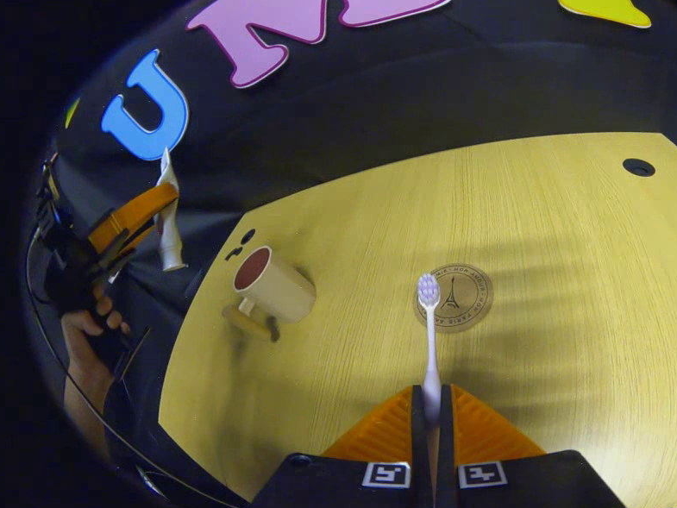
Can you measure the desktop at pixel (600, 297) to the beige cup at pixel (272, 292)?
It comes to 381 mm.
The beige cup at pixel (272, 292) — depth?
Around 357 mm.
Estimate the camera's range to pixel (357, 131).
That's 478 mm.
How far away from the viewer does the desktop at pixel (600, 297) sit?
Roughly 174 mm.
please estimate depth for the round brown coaster at pixel (454, 297)
It's 283 mm away.
